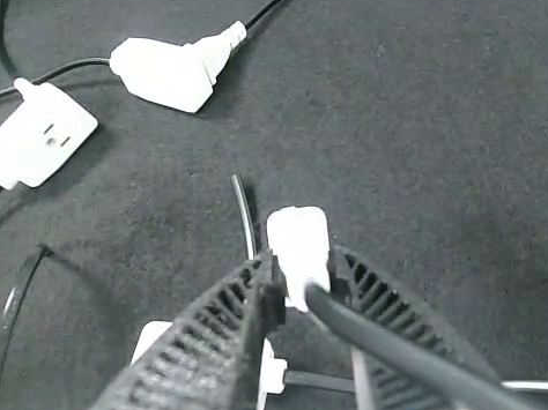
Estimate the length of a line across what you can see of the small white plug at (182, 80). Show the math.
Actual size ~ 3.4 cm
Opposite edges: (177, 45), (187, 111)
Apparent size = sqrt((187 - 177)**2 + (111 - 45)**2) = 67 px
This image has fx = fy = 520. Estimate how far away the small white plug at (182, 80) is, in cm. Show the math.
Depth = focal length * actual size / apparent size = 520 * 3.4 / 67 = 26.4 cm
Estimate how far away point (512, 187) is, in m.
0.23
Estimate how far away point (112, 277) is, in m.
0.24
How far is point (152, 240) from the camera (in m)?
0.25
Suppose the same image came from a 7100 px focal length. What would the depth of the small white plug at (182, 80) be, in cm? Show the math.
Depth = focal length * actual size / apparent size = 7100 * 3.4 / 67 = 360.3 cm
